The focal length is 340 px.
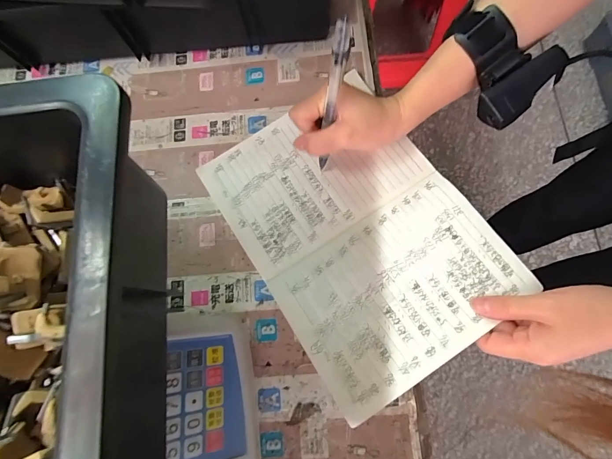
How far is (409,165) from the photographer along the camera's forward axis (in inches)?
13.44

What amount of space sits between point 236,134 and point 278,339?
215mm

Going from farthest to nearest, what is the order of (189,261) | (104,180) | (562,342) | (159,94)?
(159,94) → (189,261) → (562,342) → (104,180)

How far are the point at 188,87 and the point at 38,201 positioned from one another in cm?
24.0

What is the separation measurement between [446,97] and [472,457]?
3.509 ft

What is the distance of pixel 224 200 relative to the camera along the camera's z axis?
343mm

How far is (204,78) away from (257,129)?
9.2 cm

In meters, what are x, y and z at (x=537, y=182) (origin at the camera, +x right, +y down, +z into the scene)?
(0.769, -0.156, 1.145)

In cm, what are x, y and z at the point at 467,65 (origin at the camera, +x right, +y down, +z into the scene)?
(13.5, -13.7, 28.9)

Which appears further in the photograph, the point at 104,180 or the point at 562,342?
the point at 562,342

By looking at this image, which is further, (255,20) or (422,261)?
(255,20)

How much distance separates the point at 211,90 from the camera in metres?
0.383

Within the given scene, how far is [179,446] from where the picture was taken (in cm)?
24.1

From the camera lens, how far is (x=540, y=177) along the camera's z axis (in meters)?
1.146

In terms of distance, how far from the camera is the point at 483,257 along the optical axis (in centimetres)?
30.4

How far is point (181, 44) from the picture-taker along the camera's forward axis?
384 millimetres

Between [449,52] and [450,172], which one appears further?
[450,172]

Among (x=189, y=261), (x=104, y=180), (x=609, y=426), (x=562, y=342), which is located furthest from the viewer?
(x=609, y=426)

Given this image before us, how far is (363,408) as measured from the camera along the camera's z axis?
27.0 cm

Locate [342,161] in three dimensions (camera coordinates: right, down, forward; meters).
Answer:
(0.036, -0.068, 0.345)

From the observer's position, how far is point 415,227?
318 millimetres

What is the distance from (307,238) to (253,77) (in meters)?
0.195
